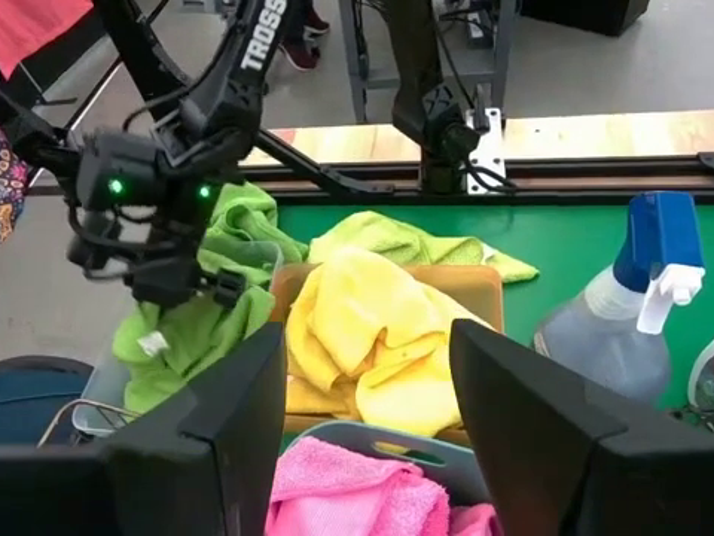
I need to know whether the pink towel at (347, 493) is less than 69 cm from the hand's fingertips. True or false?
True
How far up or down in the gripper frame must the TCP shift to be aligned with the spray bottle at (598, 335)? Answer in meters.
0.126 m down
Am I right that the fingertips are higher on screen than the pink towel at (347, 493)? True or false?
True
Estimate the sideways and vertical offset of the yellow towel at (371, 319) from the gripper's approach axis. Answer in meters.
0.040 m right; 0.154 m down
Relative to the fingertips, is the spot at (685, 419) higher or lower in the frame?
Lower
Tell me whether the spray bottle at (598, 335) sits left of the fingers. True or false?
False
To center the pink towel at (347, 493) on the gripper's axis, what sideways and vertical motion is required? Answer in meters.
0.010 m right; 0.218 m down
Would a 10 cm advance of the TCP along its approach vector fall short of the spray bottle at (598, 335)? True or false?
True
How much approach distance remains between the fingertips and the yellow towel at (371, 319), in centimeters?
Roughly 32.8 cm
